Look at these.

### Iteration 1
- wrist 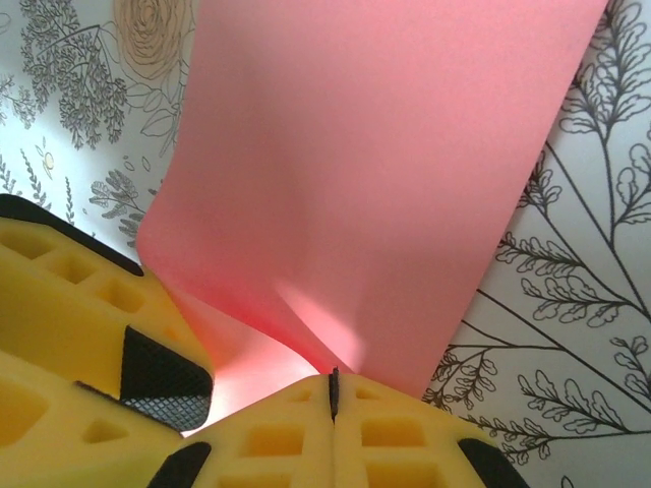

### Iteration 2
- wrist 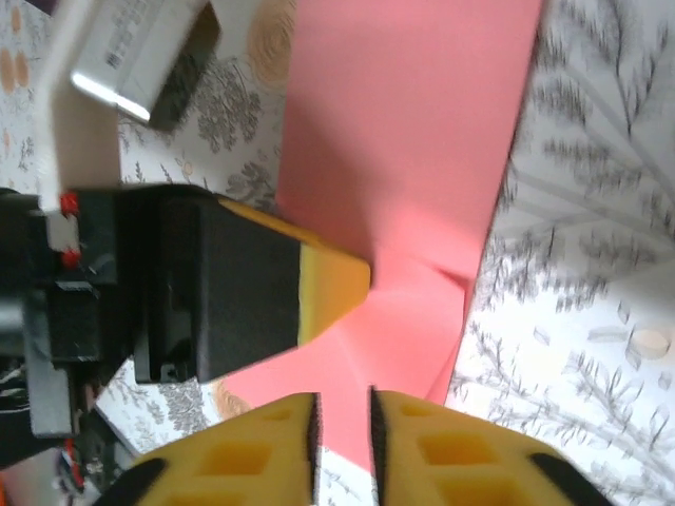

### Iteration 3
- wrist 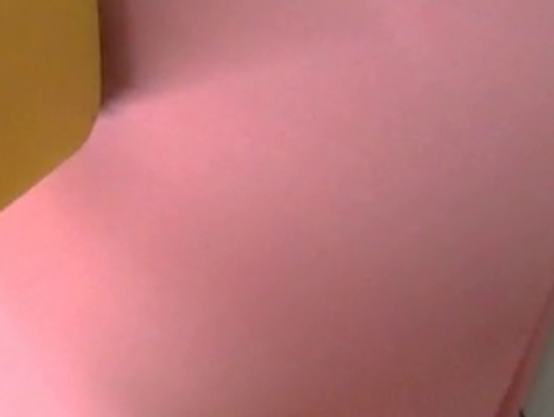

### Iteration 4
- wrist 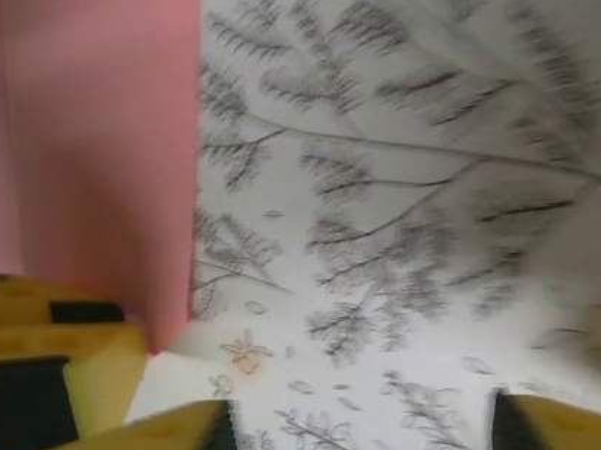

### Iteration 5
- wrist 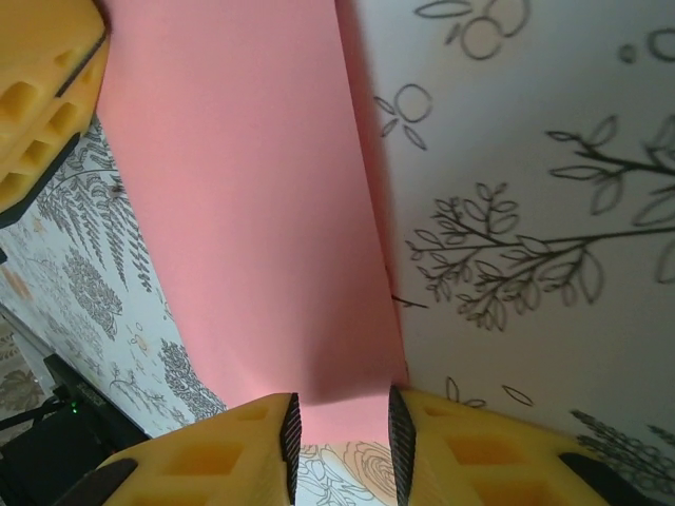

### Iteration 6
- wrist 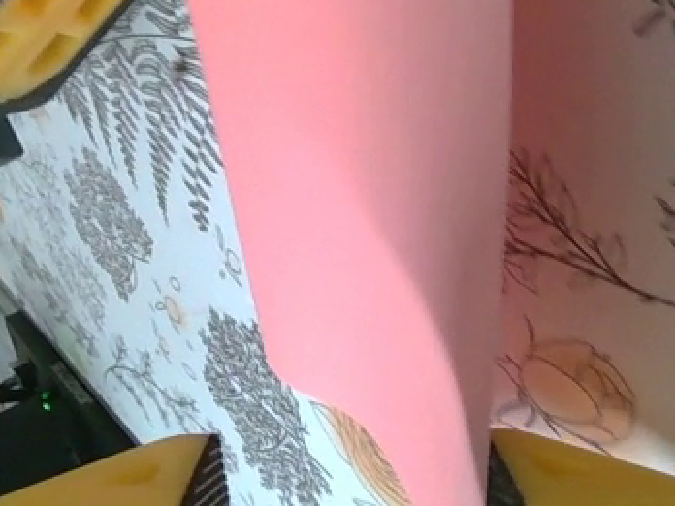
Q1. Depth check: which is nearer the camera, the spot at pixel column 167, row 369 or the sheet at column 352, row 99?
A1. the sheet at column 352, row 99

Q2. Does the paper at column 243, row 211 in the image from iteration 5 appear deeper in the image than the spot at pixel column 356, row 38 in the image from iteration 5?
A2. yes

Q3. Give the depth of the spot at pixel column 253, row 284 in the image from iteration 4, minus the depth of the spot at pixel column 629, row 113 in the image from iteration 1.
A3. 8.7 cm

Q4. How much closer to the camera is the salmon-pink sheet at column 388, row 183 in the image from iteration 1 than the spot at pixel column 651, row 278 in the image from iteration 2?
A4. 2.3 cm

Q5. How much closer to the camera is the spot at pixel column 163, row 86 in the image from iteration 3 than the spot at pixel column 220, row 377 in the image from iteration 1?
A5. 5.1 cm

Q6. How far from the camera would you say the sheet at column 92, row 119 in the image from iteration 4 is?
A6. ~18.0 cm

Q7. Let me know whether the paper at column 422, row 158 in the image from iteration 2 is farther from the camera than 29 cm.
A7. no

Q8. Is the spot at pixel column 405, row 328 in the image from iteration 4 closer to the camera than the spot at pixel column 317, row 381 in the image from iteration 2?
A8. yes

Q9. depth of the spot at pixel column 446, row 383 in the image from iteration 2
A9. ~15.3 cm

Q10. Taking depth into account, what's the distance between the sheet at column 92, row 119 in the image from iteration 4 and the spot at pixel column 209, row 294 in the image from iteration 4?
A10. ~6.6 cm

